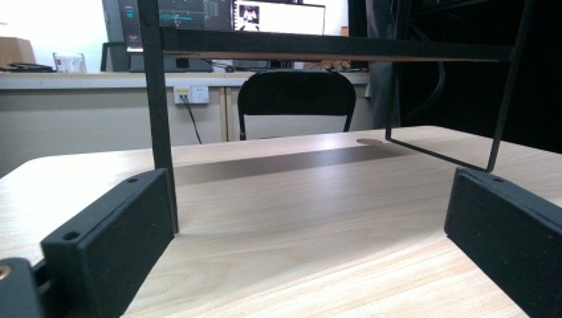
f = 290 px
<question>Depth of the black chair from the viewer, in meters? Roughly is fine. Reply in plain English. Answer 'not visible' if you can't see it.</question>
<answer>Maybe 1.1 m.</answer>
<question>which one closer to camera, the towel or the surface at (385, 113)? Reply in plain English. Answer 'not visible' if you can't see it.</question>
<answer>not visible</answer>
